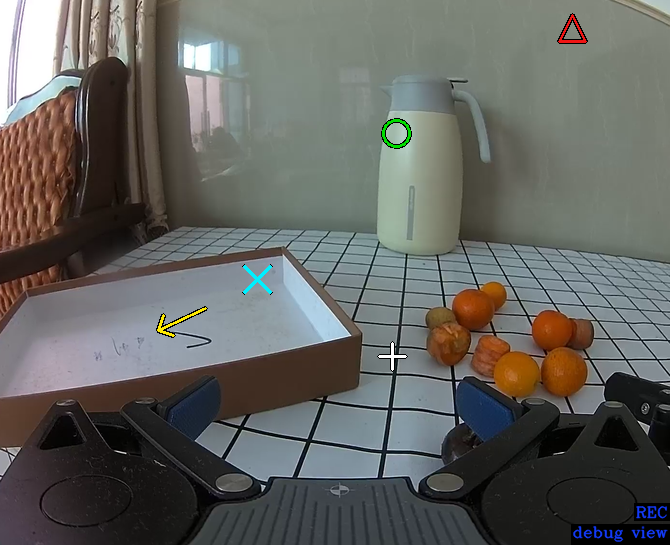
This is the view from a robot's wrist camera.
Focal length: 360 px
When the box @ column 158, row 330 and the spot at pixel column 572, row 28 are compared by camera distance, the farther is the spot at pixel column 572, row 28.
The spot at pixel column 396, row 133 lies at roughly 492 millimetres from the camera.
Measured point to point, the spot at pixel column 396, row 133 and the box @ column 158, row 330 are 408 millimetres apart.
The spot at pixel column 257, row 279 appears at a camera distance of 416 millimetres.
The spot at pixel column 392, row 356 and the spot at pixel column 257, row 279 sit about 196 millimetres from each other.
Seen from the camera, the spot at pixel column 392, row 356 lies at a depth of 296 millimetres.
